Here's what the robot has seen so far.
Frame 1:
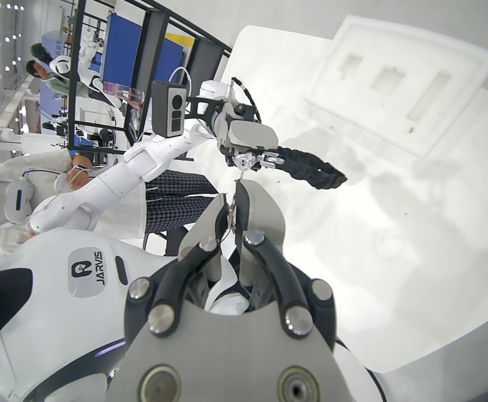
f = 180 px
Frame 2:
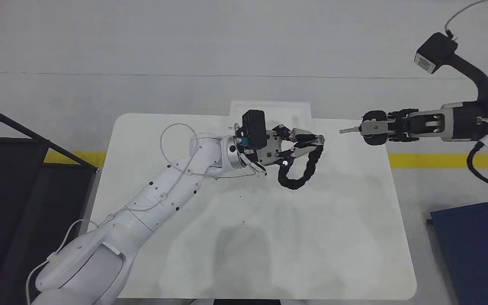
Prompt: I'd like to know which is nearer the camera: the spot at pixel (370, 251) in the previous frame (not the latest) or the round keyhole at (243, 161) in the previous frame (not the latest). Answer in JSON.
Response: {"result": "round keyhole at (243, 161) in the previous frame (not the latest)"}

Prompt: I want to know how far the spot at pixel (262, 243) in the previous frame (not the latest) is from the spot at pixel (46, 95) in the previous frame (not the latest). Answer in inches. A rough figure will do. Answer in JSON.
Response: {"result_in": 207}

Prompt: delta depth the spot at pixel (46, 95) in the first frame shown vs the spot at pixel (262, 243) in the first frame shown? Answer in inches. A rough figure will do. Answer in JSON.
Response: {"result_in": 126}

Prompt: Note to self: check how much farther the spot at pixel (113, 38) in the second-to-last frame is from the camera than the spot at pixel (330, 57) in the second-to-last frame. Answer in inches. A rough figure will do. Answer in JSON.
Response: {"result_in": 42}

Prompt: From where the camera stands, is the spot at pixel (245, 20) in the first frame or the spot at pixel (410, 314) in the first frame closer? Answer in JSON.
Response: {"result": "spot at pixel (410, 314) in the first frame"}

